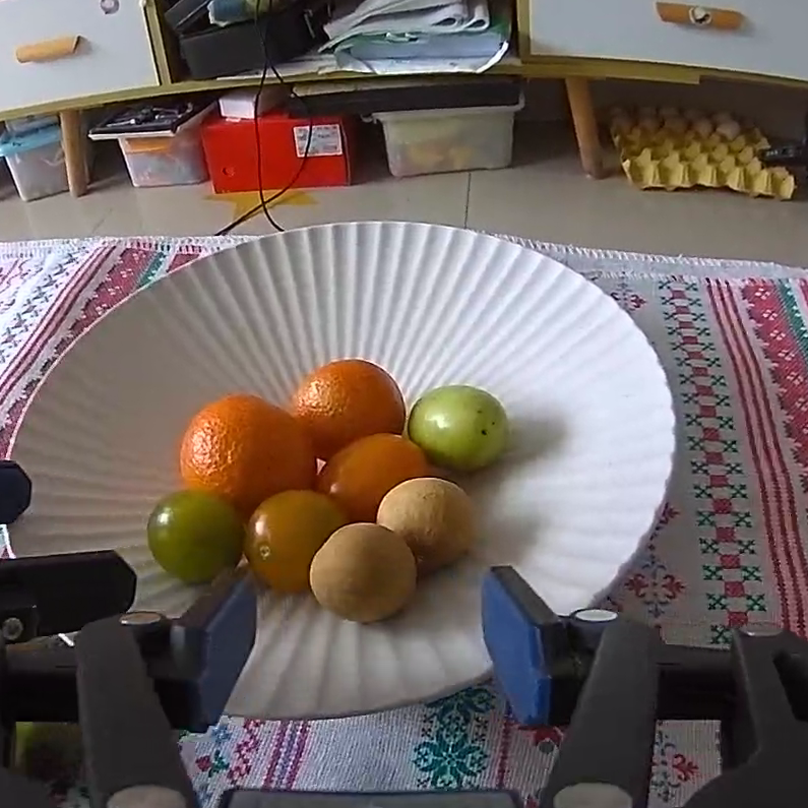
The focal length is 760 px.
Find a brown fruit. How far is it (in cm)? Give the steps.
Position in the image: (363, 572)
Endpoints: (320, 550), (412, 598)
Size in pixels = sqrt((412 - 320)^2 + (598 - 550)^2) = 104 px
True size: about 2.6 cm
Depth = focal length * true size / size in pixels = 760 * 2.6 / 104 = 19.0 cm
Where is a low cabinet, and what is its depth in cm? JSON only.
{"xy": [679, 13], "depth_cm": 86.8}
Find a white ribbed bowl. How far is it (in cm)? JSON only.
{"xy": [577, 349], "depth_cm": 25.2}
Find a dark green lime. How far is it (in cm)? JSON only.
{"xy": [193, 534], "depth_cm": 20.1}
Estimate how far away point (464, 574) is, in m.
0.20
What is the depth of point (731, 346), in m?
0.29
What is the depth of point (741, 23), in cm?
85.7
